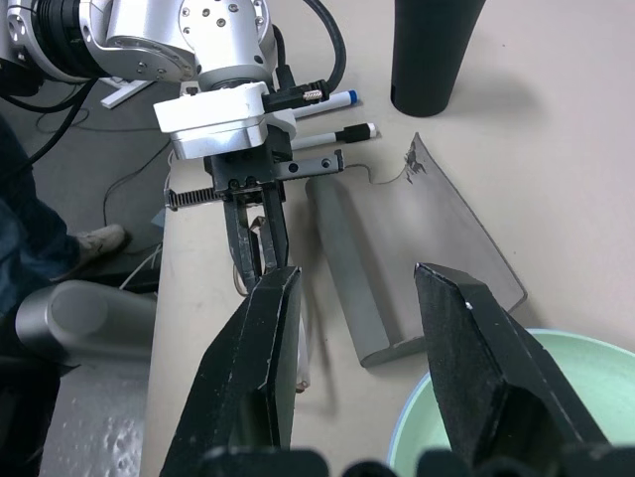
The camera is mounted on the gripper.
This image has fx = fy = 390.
Tell me how far it is between the cup @ (431, 45) and the case @ (416, 247). [cm]
Around 15.9 centimeters, point to point.

At what distance from the camera does the case @ (416, 247) appear (cm)?
Roughly 28.8 centimeters.

If you measured from the camera, would point (586, 250) or point (246, 155) be closer?
That's point (246, 155).

What is the Euclidean distance between point (274, 329) and point (246, 155) (cm)?
It comes to 16.6 centimeters.

I need the actual distance from point (586, 250) to point (162, 394), not the on-screen one. [cm]
Best guess: 30.9 centimeters.

